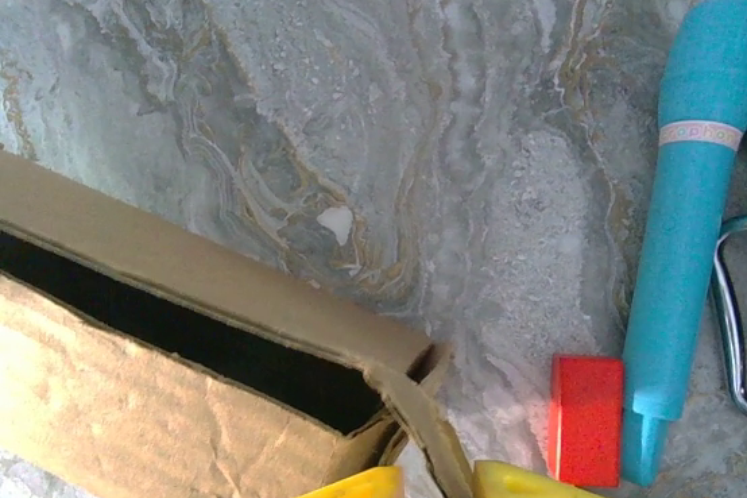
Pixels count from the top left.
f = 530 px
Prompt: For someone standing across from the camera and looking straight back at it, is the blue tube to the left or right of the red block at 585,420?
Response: Left

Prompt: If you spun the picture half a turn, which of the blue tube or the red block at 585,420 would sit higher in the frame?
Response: The red block

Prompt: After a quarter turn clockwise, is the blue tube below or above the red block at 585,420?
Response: Below

